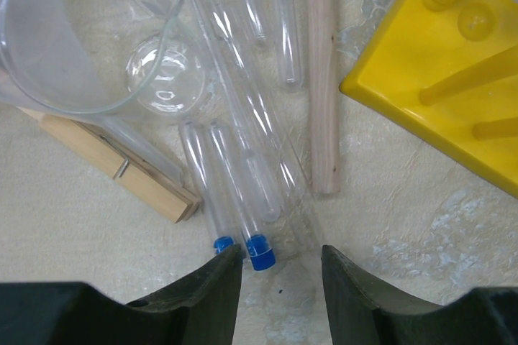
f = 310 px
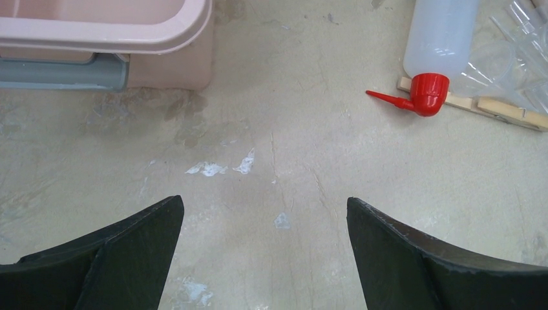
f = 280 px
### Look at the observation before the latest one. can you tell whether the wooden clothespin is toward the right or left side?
Left.

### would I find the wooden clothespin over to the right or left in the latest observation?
Right.

